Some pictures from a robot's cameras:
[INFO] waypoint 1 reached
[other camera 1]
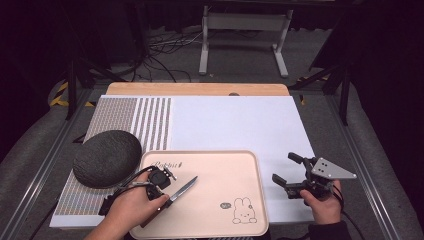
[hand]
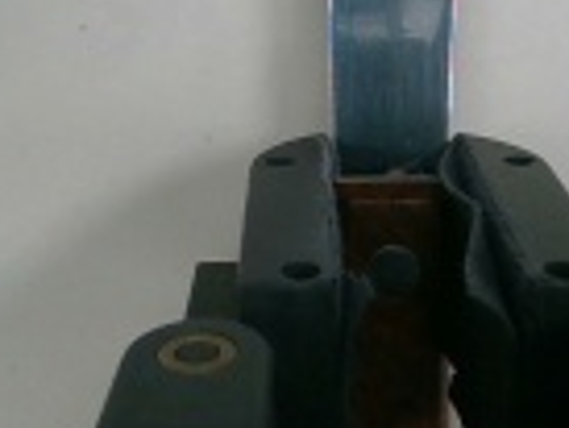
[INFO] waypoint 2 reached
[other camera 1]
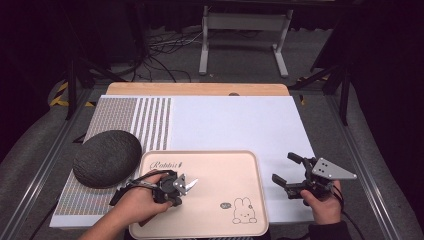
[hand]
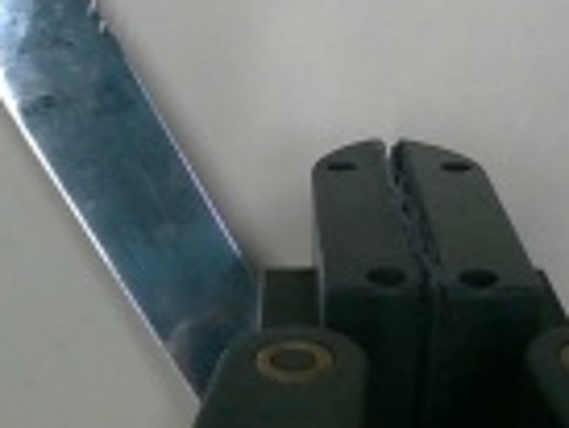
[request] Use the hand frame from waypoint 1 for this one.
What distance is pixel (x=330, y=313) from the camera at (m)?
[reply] ~0.076 m
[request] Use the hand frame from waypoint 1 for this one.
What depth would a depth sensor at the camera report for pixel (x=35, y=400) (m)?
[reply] ~0.108 m
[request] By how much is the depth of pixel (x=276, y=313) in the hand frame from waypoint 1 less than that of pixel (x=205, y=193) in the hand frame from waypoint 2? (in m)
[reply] 0.037 m
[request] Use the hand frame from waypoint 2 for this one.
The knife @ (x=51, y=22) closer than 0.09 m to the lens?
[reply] no
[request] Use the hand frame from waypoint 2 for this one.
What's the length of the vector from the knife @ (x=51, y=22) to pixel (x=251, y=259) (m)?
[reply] ~0.038 m
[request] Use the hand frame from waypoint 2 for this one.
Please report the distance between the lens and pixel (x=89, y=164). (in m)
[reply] ~0.112 m
